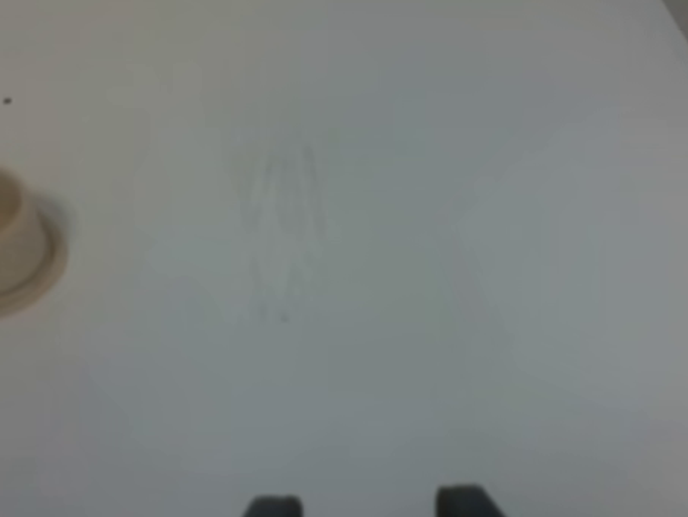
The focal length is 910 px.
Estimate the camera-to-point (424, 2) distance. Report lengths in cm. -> 57 cm.
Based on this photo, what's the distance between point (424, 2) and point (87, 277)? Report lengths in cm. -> 28 cm.
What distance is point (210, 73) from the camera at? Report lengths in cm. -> 53 cm.
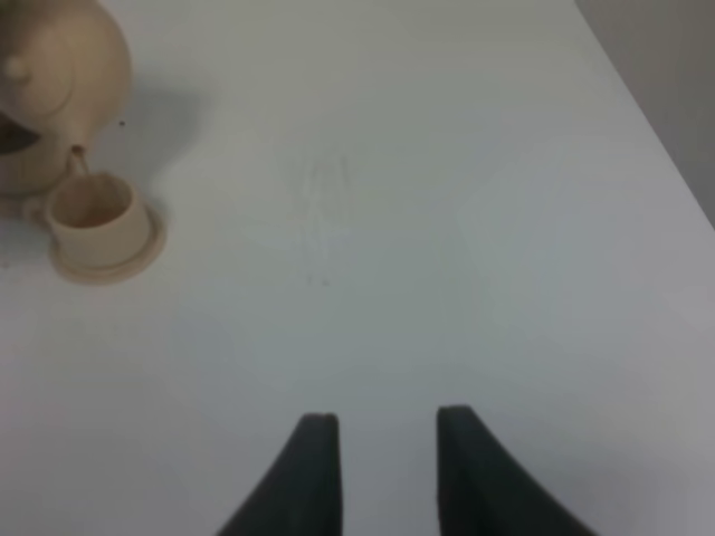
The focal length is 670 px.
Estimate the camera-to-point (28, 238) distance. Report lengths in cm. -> 44 cm.
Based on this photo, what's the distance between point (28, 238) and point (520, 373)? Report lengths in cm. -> 32 cm.
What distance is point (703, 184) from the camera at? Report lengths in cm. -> 47 cm.
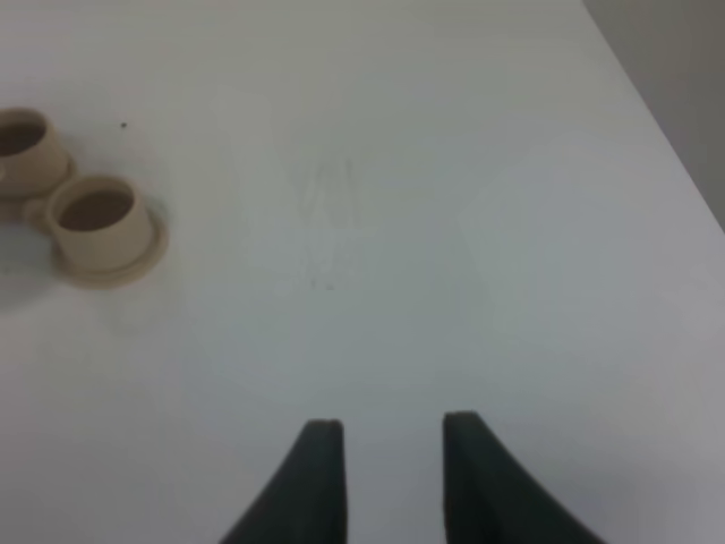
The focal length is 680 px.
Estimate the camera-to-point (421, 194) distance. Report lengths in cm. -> 46 cm.
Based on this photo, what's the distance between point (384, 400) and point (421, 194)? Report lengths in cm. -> 16 cm.
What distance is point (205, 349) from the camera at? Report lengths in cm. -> 39 cm.
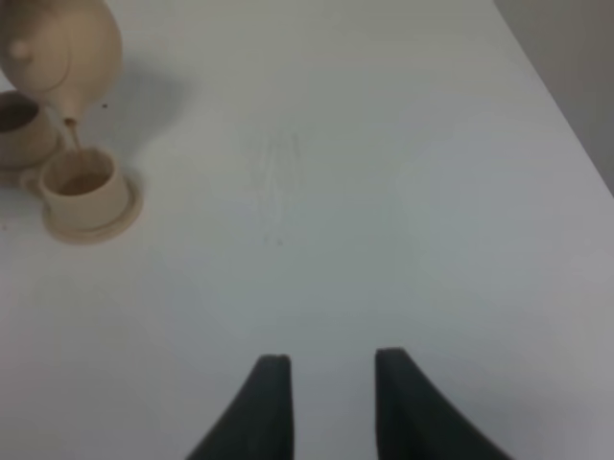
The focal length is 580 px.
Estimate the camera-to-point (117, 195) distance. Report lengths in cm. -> 41 cm.
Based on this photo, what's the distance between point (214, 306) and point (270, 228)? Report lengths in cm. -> 7 cm.
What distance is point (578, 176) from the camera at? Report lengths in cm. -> 45 cm.
